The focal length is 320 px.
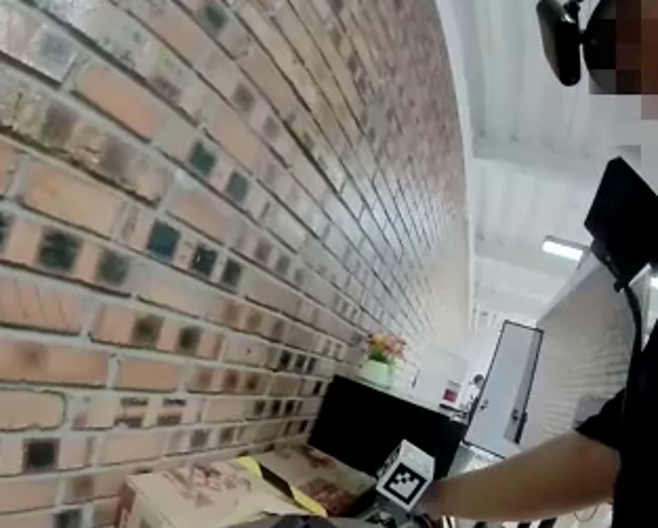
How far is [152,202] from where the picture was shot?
37.8cm

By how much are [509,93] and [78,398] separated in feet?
8.298

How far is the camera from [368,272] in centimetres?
101.6

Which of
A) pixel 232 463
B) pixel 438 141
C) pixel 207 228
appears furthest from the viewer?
pixel 438 141

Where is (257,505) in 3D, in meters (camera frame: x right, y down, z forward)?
(-0.122, 0.414, 0.432)

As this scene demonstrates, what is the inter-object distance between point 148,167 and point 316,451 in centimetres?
83.2

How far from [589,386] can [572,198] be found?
71.28 inches

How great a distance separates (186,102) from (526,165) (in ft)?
7.922

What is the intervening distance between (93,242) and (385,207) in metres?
0.854

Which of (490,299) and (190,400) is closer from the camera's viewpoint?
(190,400)

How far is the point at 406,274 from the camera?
1.386 meters

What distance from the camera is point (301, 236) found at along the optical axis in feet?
2.205

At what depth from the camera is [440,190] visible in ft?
5.280

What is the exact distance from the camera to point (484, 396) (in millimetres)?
1935

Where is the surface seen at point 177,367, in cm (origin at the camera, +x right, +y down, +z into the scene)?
(-23.4, 15.0, 43.5)

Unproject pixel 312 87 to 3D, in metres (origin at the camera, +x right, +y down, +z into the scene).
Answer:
(-0.028, -0.344, 0.615)

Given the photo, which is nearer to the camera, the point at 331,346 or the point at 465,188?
the point at 331,346

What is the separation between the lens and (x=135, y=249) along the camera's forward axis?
0.364 metres

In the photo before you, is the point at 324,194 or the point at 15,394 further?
the point at 324,194

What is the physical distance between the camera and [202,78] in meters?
0.412

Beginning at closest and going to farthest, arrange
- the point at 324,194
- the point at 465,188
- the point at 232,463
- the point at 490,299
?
the point at 232,463, the point at 324,194, the point at 465,188, the point at 490,299

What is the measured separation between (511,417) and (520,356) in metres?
0.419

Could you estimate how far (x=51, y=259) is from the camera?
27.4 cm
